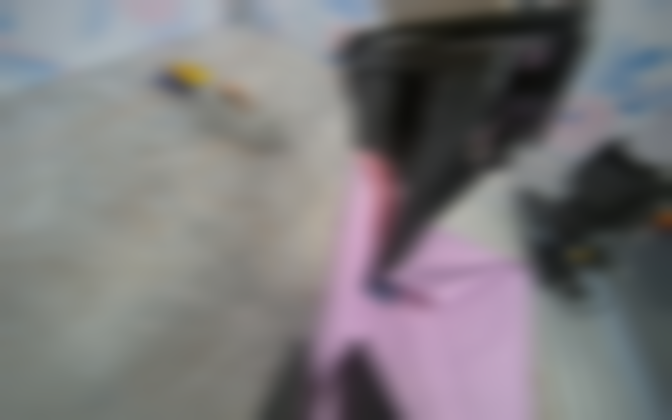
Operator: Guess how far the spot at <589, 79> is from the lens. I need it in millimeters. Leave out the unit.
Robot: 484
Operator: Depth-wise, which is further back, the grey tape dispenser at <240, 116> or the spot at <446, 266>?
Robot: grey tape dispenser at <240, 116>
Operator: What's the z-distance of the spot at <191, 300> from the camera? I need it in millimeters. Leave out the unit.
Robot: 214
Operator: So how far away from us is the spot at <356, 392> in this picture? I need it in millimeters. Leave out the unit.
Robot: 70
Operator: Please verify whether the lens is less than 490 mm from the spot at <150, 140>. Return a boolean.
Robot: True
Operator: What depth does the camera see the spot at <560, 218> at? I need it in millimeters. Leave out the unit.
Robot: 351
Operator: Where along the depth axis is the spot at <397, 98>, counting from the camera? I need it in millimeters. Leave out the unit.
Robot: 118
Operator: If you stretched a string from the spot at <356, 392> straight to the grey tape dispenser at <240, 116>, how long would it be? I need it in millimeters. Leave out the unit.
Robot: 336
